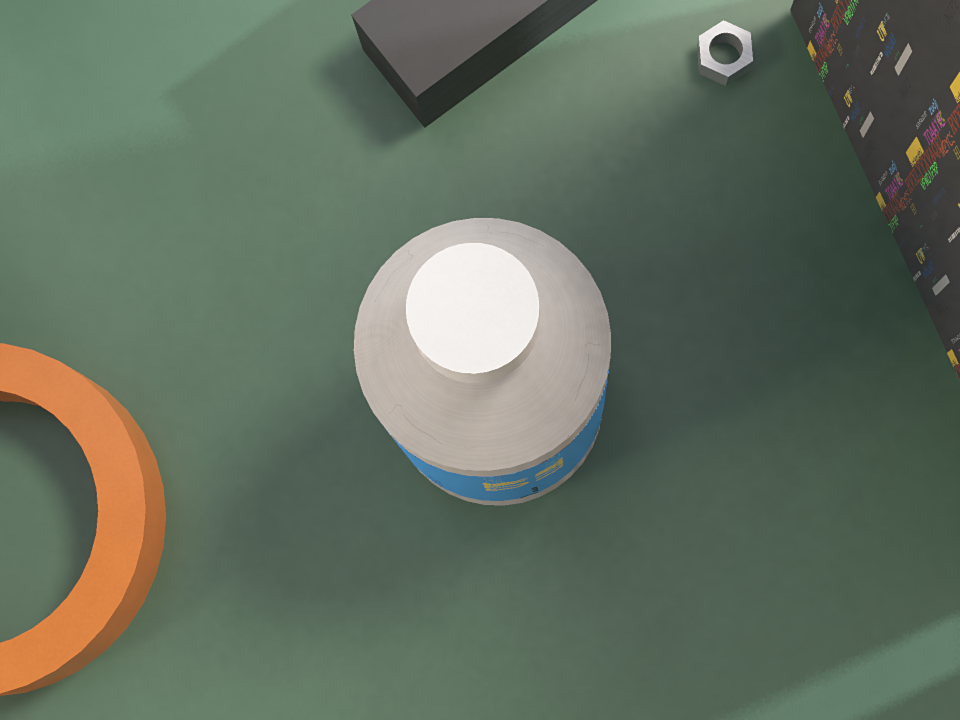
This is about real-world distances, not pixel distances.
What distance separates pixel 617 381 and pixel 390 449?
2.85 inches

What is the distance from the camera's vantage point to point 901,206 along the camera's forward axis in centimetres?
47.1

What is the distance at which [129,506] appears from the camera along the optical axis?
46.4 cm

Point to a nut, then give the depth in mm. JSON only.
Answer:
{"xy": [729, 37], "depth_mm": 500}

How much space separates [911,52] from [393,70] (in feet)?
0.51

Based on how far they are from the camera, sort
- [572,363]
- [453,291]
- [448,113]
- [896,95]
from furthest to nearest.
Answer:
[448,113] > [896,95] > [572,363] > [453,291]

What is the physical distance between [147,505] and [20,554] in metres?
0.05

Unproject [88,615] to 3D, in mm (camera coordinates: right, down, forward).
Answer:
(-112, 73, 459)

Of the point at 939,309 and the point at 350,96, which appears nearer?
the point at 939,309

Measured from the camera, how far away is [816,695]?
1.533ft

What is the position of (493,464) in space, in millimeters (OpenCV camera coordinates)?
(3, 26, 391)

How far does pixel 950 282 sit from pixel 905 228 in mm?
28

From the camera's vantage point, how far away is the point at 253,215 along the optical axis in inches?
19.81

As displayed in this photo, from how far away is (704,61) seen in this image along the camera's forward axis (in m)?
0.49

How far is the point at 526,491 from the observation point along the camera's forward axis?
1.491 feet

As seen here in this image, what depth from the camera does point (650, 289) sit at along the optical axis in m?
0.49

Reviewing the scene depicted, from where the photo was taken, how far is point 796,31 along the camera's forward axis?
0.51 m

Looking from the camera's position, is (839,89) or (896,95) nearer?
(896,95)
